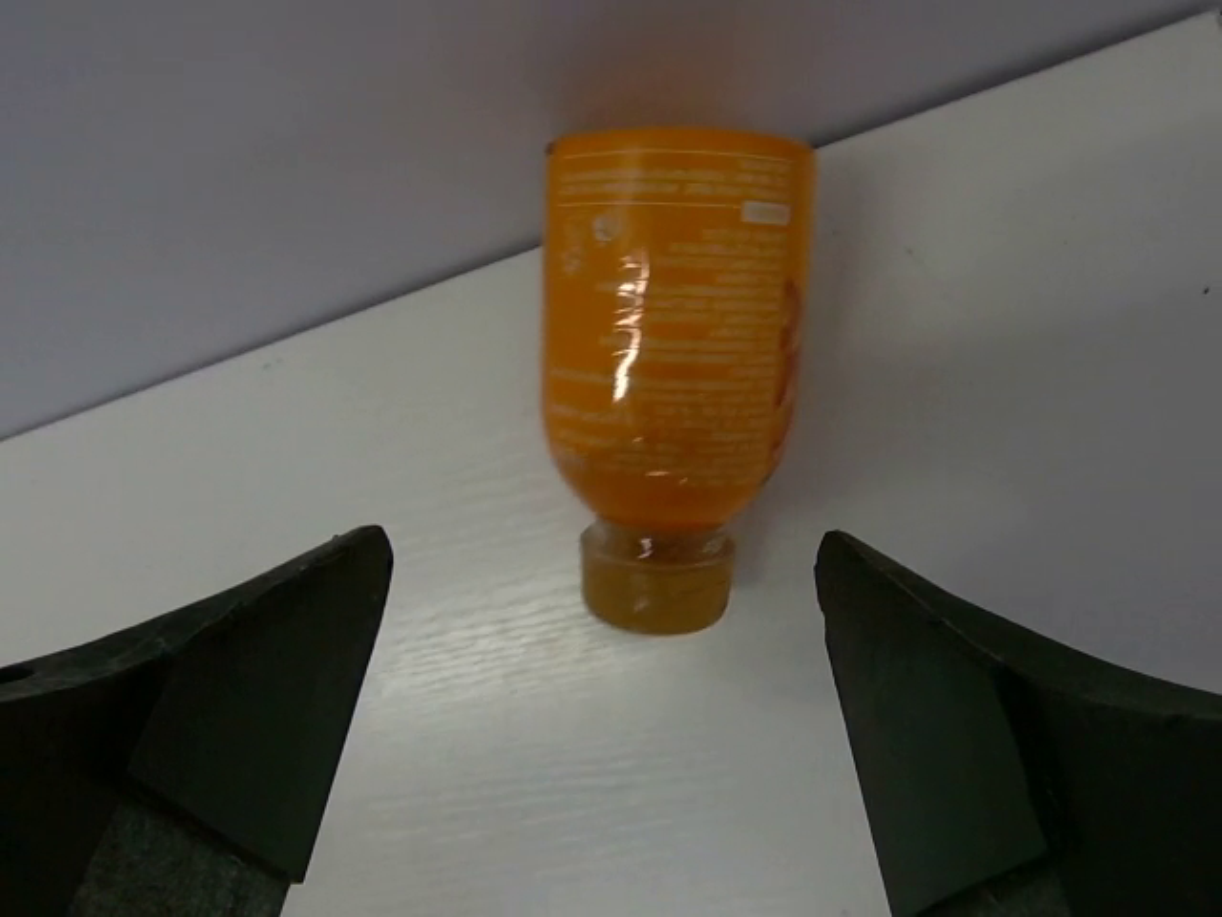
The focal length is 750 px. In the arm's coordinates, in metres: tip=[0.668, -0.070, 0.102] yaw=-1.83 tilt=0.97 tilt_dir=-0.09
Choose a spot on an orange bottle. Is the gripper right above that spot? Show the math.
Orange bottle: at (676, 249)
Spot straight below the gripper: (634, 542)
Gap right in the image ≈ 0.015 m
Gap up in the image ≈ 0.061 m
Image right, in the arm's axes = (cos(yaw), sin(yaw)) = (cos(-1.83), sin(-1.83)) = (-0.256, -0.967)
Image up, in the arm's axes = (-sin(yaw), cos(yaw)) = (0.967, -0.256)
Move = gap right · image right + gap up · image up = 0.015 · (-0.256, -0.967) + 0.061 · (0.967, -0.256) = (0.055, -0.030) m
New position = tip + move = (0.668, -0.070) + (0.055, -0.030) = (0.723, -0.100) m
Distance to move = √(0.055² + (-0.030)²) = 0.063 m
Lined up (within 0.02 m)? 0.063 ≥ 0.02, so no
